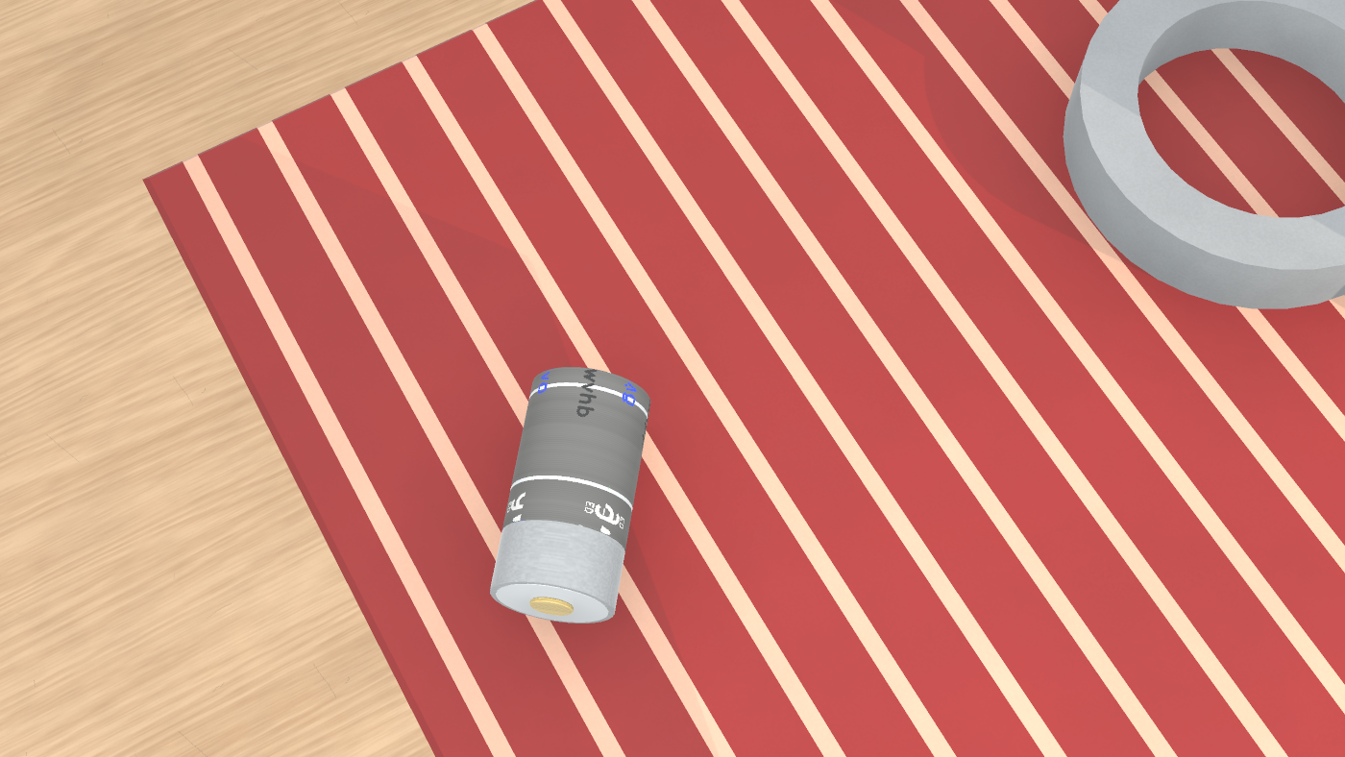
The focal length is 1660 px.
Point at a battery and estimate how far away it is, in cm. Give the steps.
Location: (572, 496)
Opposite edges: (549, 620), (593, 369)
Apparent span = √((593 − 549)² + (620 − 369)²) = 255 px
Real span ≈ 6.7 cm
Distance = focal length × real span / apparent span = 1660 × 6.7 / 255 = 43.6 cm
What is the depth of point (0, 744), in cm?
114.1
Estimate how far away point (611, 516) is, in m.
0.431
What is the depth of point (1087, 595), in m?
0.449
